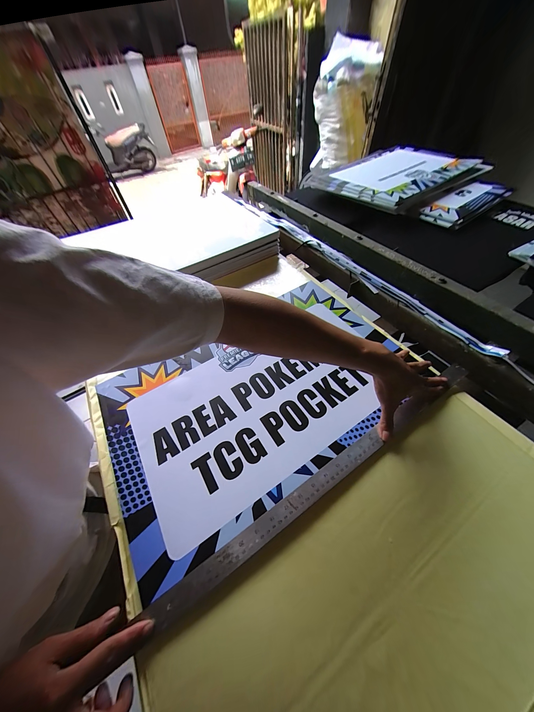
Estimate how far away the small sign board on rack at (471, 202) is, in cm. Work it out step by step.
Edge pixels: (419, 218), (512, 190)
Physical span ≈ 35.7 cm
Span in the image = sqrt((512 - 419)^2 + (218 - 190)^2) = 97 px
Focal length ≈ 230 px
Distance = focal length * physical span / span in the image = 230 * 35.7 / 97 = 84.6 cm
